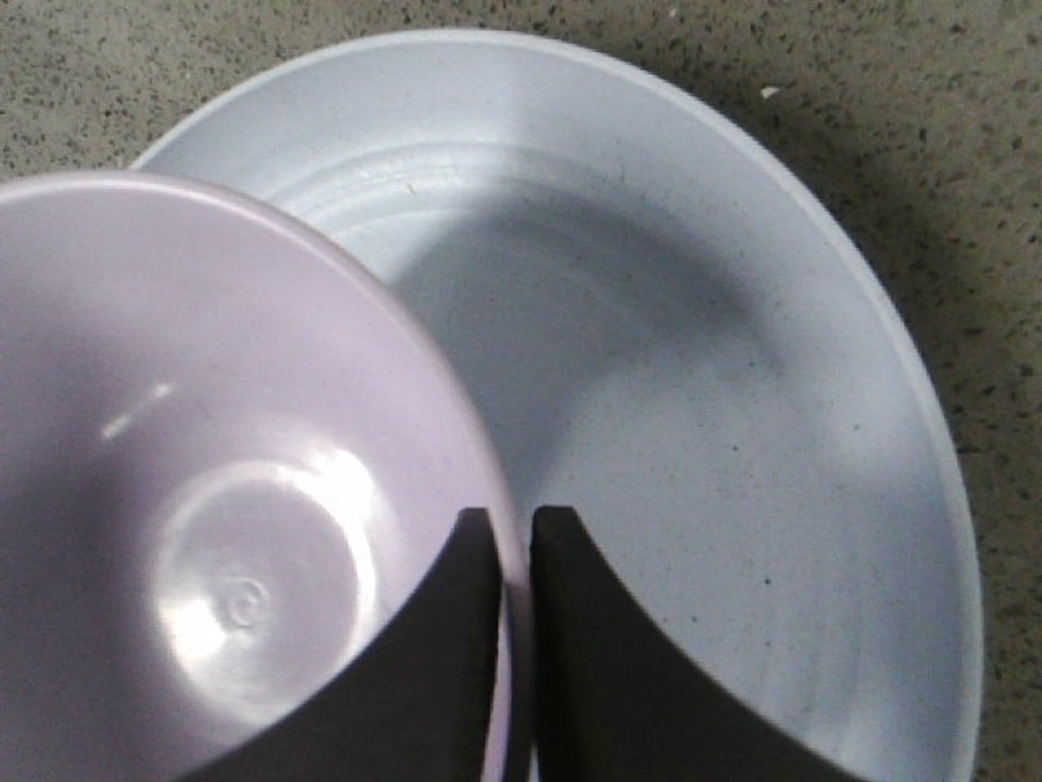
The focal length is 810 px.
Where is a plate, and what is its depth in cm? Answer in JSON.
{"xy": [686, 359], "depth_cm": 16.4}
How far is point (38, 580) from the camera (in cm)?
15.7
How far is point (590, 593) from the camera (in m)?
0.093
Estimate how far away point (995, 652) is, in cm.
13.8
